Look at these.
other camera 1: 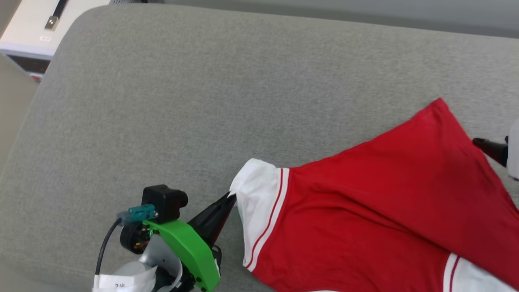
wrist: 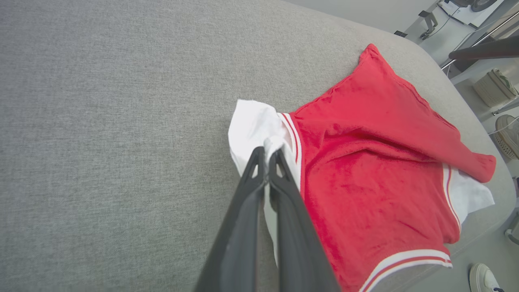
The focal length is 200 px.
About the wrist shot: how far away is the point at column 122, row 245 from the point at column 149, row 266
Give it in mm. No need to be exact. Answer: Roughly 23 mm.
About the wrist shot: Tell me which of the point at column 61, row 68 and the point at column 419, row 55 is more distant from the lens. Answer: The point at column 419, row 55.
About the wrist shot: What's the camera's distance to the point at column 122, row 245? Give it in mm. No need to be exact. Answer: Roughly 133 mm.
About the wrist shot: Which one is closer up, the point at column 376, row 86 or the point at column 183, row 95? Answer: The point at column 183, row 95.
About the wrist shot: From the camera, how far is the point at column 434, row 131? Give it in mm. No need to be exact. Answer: Roughly 308 mm.
